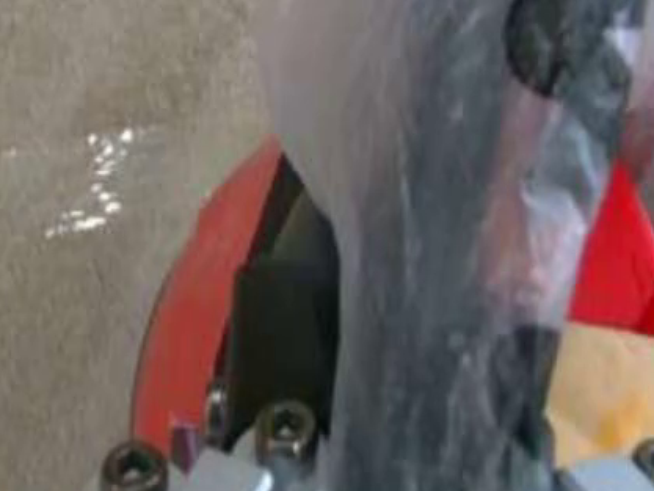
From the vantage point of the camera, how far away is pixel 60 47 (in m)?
0.472

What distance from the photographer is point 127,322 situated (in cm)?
45.9

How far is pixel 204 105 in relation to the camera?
500 millimetres

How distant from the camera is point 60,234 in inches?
17.83

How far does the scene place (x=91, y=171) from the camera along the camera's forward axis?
0.466 meters

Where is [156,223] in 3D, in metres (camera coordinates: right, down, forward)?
(-0.108, -0.010, 0.475)

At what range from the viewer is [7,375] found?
16.90 inches

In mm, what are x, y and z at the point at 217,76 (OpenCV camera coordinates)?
(-74, -85, 507)

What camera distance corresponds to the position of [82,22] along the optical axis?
18.88 inches

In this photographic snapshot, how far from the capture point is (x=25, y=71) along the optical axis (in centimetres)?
46.2

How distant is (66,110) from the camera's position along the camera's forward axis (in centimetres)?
46.7
